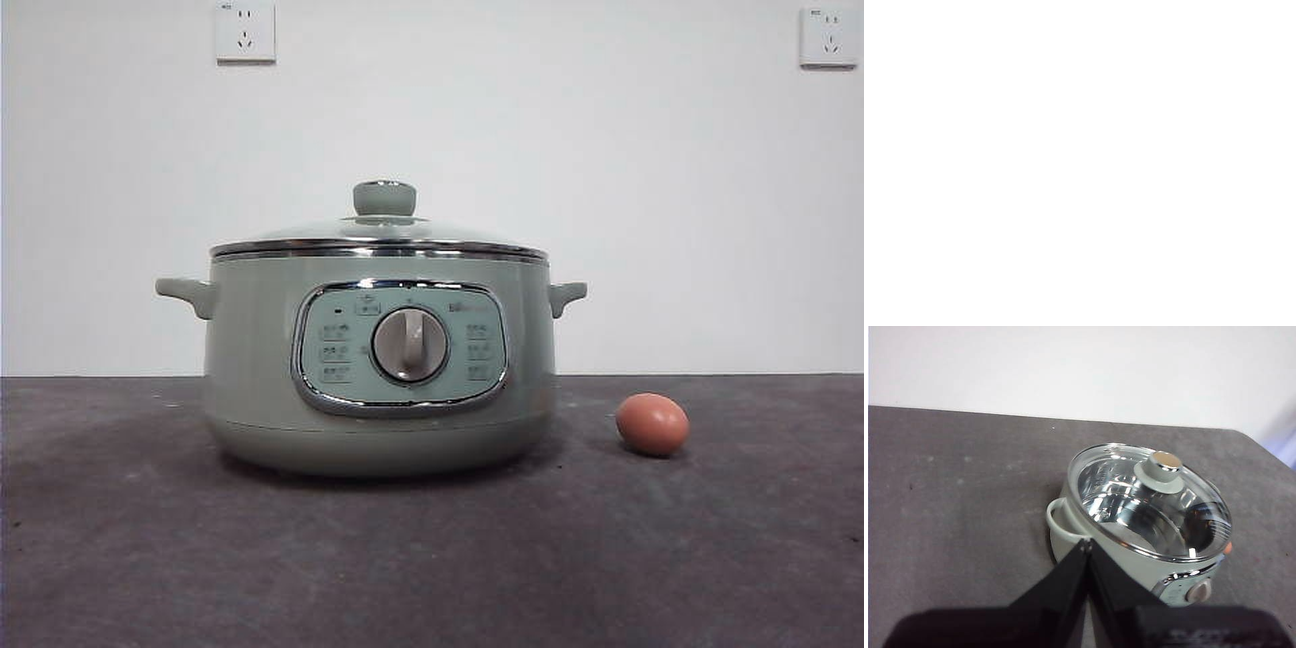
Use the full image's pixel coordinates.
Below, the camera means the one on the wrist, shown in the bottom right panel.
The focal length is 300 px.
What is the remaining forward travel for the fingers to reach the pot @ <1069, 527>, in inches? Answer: Looks like 8.8 in.
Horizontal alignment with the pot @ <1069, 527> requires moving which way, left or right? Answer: I'd say left.
